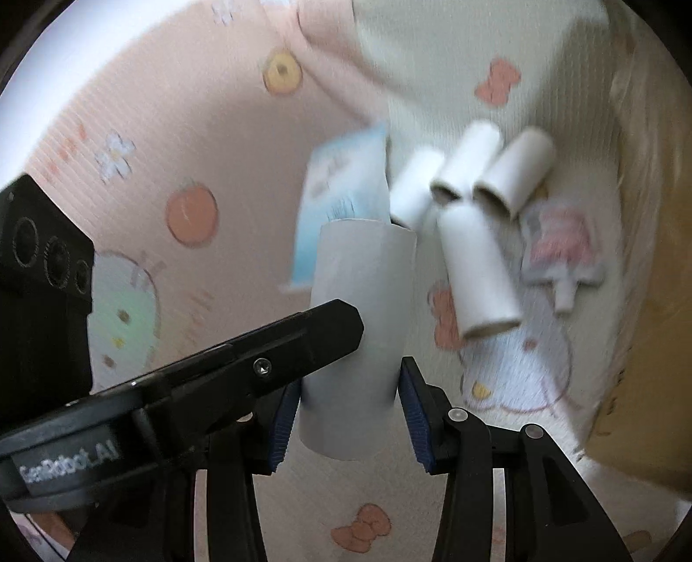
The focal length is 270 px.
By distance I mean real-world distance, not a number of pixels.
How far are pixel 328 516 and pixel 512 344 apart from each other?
22.1 centimetres

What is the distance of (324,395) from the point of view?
3.74 inches

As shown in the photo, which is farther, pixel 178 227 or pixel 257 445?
pixel 178 227

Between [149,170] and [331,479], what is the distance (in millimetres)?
354

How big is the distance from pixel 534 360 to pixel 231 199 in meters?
0.314

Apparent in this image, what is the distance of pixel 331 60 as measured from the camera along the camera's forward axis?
0.661 feet

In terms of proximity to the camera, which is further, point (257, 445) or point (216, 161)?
point (216, 161)

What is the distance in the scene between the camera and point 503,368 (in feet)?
0.562

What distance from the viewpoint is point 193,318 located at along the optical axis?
24.8 centimetres

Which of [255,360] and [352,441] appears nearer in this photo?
[255,360]

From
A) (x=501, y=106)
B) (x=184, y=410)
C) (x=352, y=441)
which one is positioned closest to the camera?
(x=184, y=410)

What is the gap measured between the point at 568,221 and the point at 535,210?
0.034 metres

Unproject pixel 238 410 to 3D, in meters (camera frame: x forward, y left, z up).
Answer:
(0.058, 0.027, -0.032)

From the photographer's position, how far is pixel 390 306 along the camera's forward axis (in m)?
0.098

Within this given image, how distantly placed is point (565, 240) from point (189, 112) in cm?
38.5

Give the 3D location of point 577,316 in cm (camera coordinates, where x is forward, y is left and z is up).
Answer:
(13.9, -16.6, -2.4)

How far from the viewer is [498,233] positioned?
0.628ft

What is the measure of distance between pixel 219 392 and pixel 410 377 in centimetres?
7.0

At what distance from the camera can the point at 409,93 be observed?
0.204 meters

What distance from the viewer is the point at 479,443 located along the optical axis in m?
0.057

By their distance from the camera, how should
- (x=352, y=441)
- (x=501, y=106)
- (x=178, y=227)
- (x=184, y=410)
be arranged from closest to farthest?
(x=184, y=410) → (x=352, y=441) → (x=501, y=106) → (x=178, y=227)

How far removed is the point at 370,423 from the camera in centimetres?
9.5

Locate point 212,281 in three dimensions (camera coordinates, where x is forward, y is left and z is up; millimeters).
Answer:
(255, 139, 0)
